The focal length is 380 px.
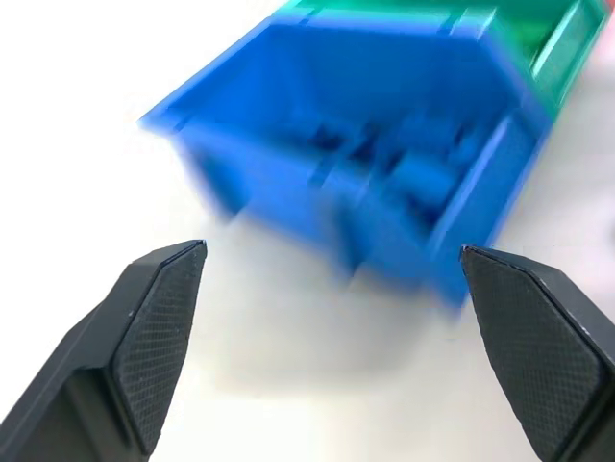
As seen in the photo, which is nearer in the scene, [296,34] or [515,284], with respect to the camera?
[515,284]

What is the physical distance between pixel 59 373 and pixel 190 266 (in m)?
0.039

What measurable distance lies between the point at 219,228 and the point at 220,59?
104 millimetres

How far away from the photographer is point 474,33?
0.179 m

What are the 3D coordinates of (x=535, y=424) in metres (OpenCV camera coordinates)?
(0.042, 0.036, 0.069)

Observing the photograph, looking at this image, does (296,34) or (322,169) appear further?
(296,34)

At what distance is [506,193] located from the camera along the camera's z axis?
0.584 ft

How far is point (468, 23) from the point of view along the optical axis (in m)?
0.183

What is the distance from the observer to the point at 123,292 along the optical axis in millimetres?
69

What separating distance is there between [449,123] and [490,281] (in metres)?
0.149

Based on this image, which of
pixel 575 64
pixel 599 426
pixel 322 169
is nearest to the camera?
pixel 599 426

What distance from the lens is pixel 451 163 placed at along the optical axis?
0.648 feet

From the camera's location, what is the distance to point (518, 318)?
0.248 ft

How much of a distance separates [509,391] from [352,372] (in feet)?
0.319

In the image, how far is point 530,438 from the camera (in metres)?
0.070

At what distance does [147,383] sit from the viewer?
0.066 meters

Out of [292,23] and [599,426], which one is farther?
[292,23]

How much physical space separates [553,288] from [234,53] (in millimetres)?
213

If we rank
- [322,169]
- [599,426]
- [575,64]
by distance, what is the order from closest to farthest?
[599,426] → [322,169] → [575,64]

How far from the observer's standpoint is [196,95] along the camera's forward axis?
0.212 metres

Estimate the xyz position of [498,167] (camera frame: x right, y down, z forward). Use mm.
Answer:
(88, -30, 173)

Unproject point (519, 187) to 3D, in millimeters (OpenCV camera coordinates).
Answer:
(104, -22, 185)

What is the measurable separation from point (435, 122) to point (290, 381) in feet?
0.522
